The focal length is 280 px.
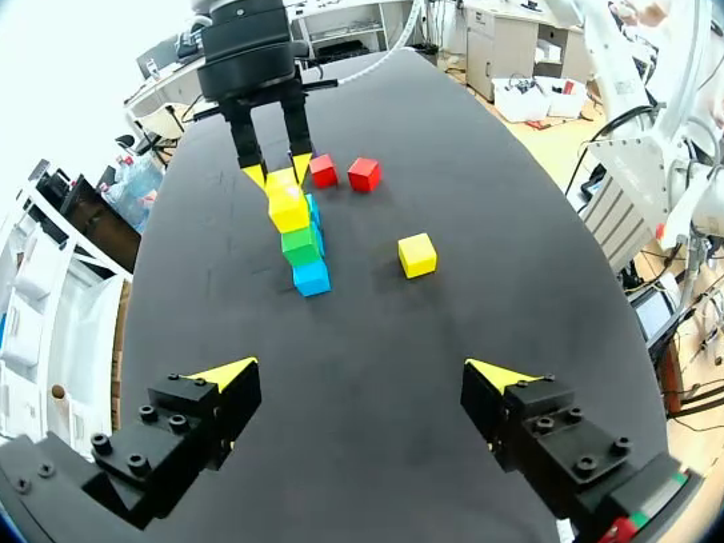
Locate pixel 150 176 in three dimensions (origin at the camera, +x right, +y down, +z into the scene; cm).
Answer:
(-153.3, -66.8, 151.6)

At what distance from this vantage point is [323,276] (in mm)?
279

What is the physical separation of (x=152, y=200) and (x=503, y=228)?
7.290 feet

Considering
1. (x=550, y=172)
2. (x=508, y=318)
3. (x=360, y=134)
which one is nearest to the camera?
(x=508, y=318)

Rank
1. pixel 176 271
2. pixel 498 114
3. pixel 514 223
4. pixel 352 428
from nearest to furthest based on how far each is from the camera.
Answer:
1. pixel 352 428
2. pixel 514 223
3. pixel 176 271
4. pixel 498 114

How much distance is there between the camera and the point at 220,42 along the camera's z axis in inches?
5.05

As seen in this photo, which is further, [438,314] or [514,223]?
[514,223]

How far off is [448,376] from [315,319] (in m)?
0.145

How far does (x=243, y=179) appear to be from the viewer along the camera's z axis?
423 millimetres

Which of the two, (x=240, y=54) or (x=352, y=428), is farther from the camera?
(x=352, y=428)

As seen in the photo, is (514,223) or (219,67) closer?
(219,67)

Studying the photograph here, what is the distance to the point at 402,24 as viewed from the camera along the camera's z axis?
2004mm

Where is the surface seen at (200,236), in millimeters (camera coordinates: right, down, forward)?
(-246, -51, 377)

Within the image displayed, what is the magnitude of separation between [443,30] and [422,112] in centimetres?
245.8

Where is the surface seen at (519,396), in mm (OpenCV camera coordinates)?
(49, 40, 72)

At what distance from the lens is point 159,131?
1456mm

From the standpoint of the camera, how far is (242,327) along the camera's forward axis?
0.967ft

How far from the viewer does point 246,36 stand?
131 mm

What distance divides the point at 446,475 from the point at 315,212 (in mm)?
316

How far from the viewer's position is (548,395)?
0.224ft

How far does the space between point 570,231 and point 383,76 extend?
51.8 cm

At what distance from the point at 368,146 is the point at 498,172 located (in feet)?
0.659

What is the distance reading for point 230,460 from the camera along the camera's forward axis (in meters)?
0.223
